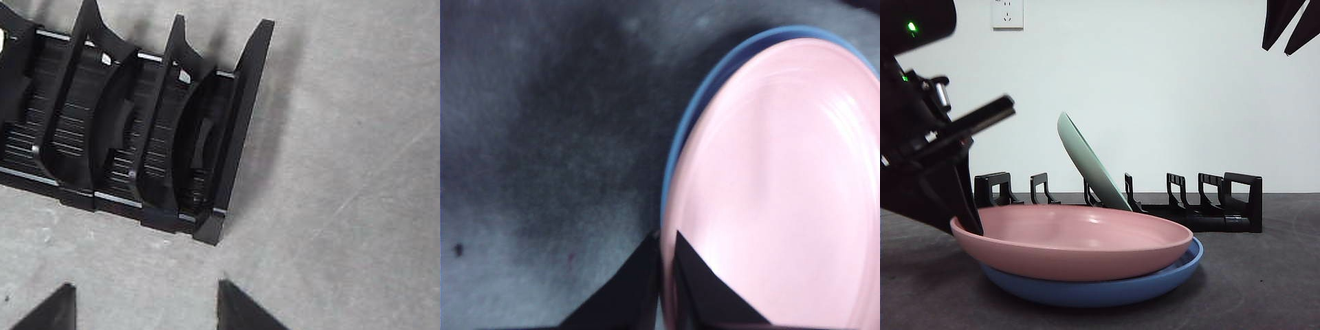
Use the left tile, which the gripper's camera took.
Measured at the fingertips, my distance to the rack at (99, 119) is 245 mm.
